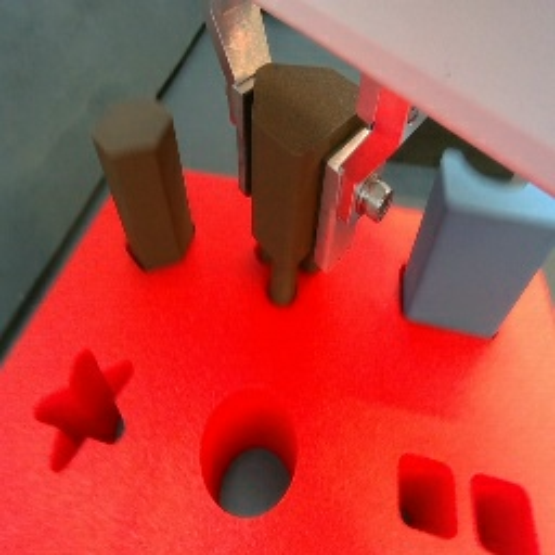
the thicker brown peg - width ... 3.1 centimeters.
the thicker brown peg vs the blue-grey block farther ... The thicker brown peg.
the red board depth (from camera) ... 12.1 centimeters.
